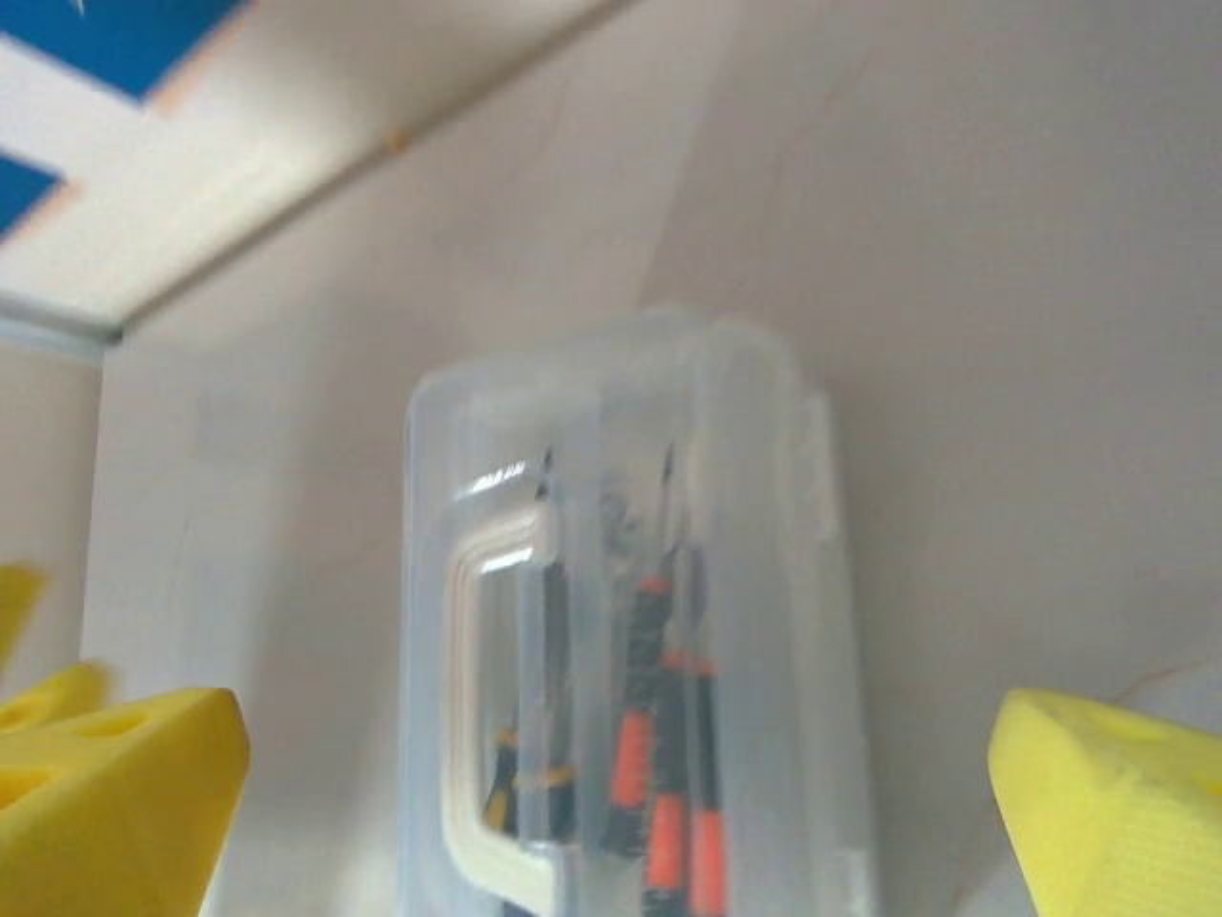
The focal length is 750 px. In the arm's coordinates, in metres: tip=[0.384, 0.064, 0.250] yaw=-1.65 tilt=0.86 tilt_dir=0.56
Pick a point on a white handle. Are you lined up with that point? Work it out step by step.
White handle: pixel (461, 726)
Spot straight below the gripper: (968, 644)
Error right in the image ≈ -0.149 m
Error up in the image ≈ -0.029 m
Image right, in the arm's axes = (cos(yaw), sin(yaw)) = (cos(-1.65), sin(-1.65)) = (-0.079, -0.997)
Image up, in the arm's axes = (-sin(yaw), cos(yaw)) = (0.997, -0.079)
Move = error right × image right + error up × image up = -0.149 × (-0.079, -0.997) + (-0.029) × (0.997, -0.079) = (-0.017, 0.151) m
New position = tip + move = (0.384, 0.064) + (-0.017, 0.151) = (0.367, 0.215) m
Distance to move = √((-0.017)² + 0.151²) = 0.152 m
Lined up (within 0.02 m)? 0.152 ≥ 0.02, so no
